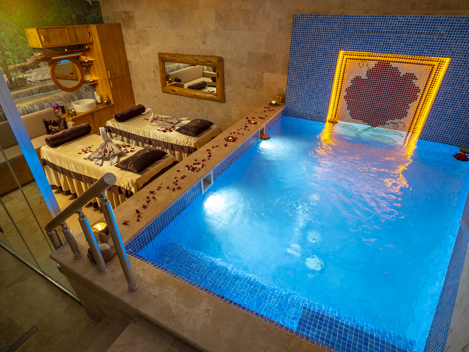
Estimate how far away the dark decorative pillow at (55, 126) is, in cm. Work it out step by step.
Edges: (45, 127), (66, 121)
Physical size: about 40.8 cm
Apparent size = sqrt((66 - 45)^2 + (127 - 121)^2) = 22 px
Focal length: about 250 px
Distance = focal length * physical size / apparent size = 250 * 40.8 / 22 = 463.6 cm
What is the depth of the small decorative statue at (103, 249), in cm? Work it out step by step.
Edges: (95, 230), (95, 263)
Physical size: about 21.2 cm
Apparent size = 263 - 230 = 33 px
Distance = focal length * physical size / apparent size = 250 * 21.2 / 33 = 160.6 cm
